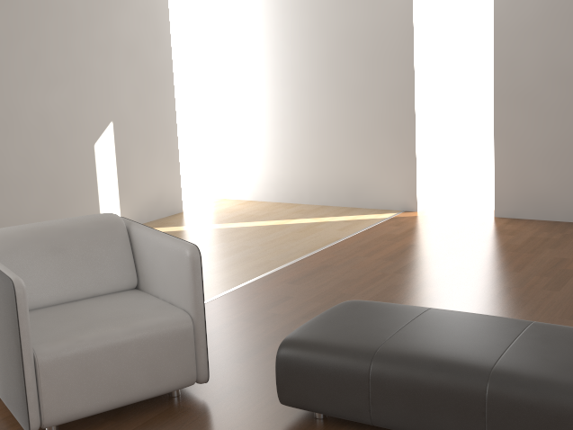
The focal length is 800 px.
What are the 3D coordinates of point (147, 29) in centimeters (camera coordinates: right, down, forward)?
(-123, -164, 702)

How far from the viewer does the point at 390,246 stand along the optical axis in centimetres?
589

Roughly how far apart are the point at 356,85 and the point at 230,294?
2973 millimetres

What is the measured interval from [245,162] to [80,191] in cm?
197

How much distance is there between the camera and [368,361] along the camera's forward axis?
292cm

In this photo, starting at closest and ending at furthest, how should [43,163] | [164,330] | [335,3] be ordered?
[164,330] < [43,163] < [335,3]

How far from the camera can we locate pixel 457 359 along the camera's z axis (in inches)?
110

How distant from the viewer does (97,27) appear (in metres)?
6.53

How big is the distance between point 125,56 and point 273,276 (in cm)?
270

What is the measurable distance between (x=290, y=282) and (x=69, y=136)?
2.41 meters

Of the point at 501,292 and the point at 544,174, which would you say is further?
the point at 544,174

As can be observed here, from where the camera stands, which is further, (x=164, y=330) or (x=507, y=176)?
(x=507, y=176)

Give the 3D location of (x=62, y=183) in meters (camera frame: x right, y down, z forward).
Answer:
(-1.76, -0.25, 6.35)

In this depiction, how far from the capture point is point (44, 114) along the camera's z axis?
20.2 feet

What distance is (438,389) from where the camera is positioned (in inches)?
109

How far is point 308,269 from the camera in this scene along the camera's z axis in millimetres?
5369

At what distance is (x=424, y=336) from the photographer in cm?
302

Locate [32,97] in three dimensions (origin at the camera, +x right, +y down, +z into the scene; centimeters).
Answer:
(-190, -88, 604)

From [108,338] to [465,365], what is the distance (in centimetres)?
137

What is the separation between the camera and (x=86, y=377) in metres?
3.12

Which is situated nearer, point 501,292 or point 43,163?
point 501,292

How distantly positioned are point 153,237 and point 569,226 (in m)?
3.86

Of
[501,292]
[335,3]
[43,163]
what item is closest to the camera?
[501,292]
